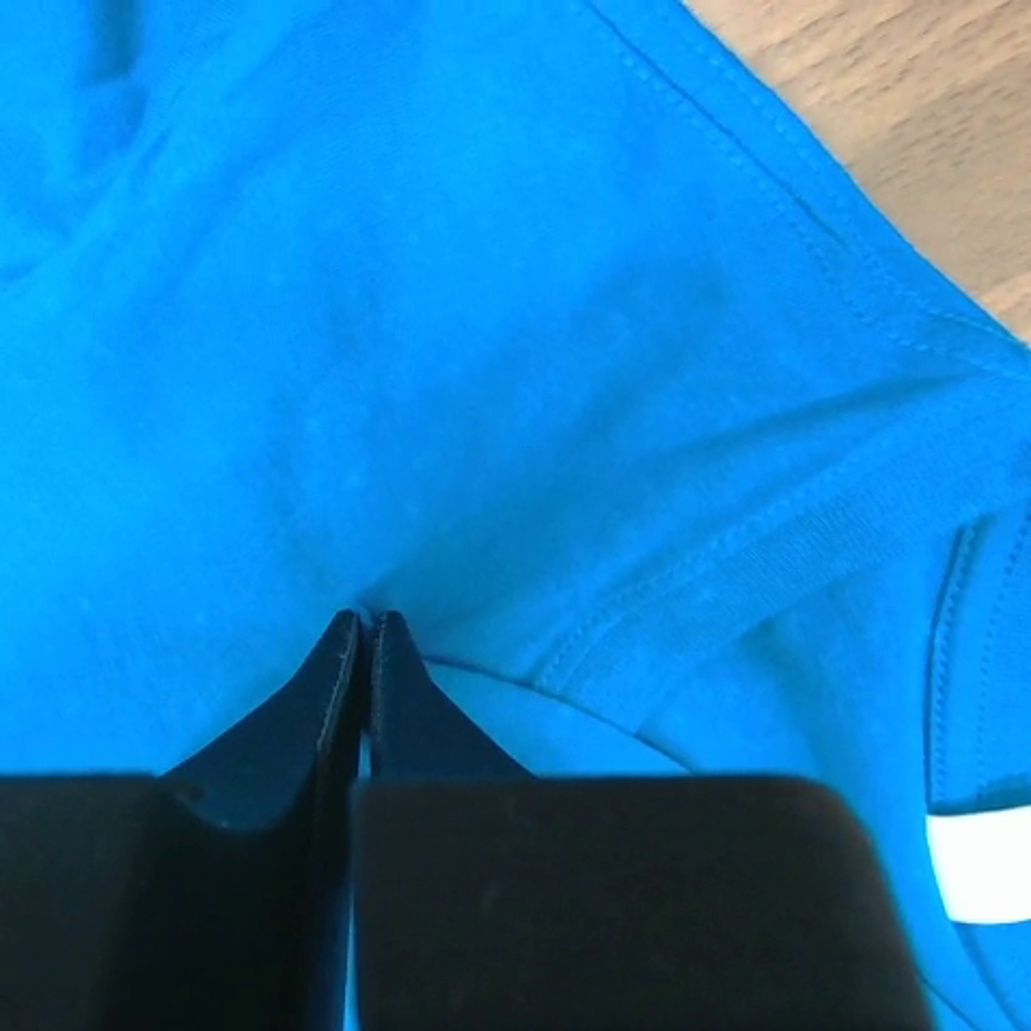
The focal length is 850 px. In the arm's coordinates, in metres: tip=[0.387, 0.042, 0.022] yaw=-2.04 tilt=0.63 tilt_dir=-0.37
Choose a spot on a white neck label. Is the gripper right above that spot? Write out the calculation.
White neck label: at (1004, 863)
Where the gripper would land: (373, 616)
Offset right in the image: about 0.119 m
Offset up in the image: about -0.046 m
Image right, in the arm's axes = (cos(yaw), sin(yaw)) = (cos(-2.04), sin(-2.04)) = (-0.452, -0.892)
Image up, in the arm's axes = (-sin(yaw), cos(yaw)) = (0.892, -0.452)
Move = offset right * image right + offset up * image up = 0.119 * (-0.452, -0.892) + (-0.046) * (0.892, -0.452) = (-0.095, -0.085) m
Goal = tip + move = (0.387, 0.042) + (-0.095, -0.085) = (0.292, -0.043) m
Distance to move = sqrt((-0.095)^2 + (-0.085)^2) = 0.127 m
Lined up (within 0.02 m)? 0.127 >= 0.02, so no
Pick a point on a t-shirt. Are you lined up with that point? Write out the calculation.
T-shirt: at (149, 335)
Where the gripper would land: (373, 616)
Offset right in the image: about -0.037 m
Offset up in the image: about 0.052 m
Image right, in the arm's axes = (cos(yaw), sin(yaw)) = (cos(-2.04), sin(-2.04)) = (-0.452, -0.892)
Image up, in the arm's axes = (-sin(yaw), cos(yaw)) = (0.892, -0.452)
Move = offset right * image right + offset up * image up = -0.037 * (-0.452, -0.892) + 0.052 * (0.892, -0.452) = (0.063, 0.009) m
Goal = tip + move = (0.387, 0.042) + (0.063, 0.009) = (0.450, 0.051) m
Distance to move = sqrt(0.063^2 + 0.009^2) = 0.064 m
Lined up (within 0.02 m)? 0.064 >= 0.02, so no
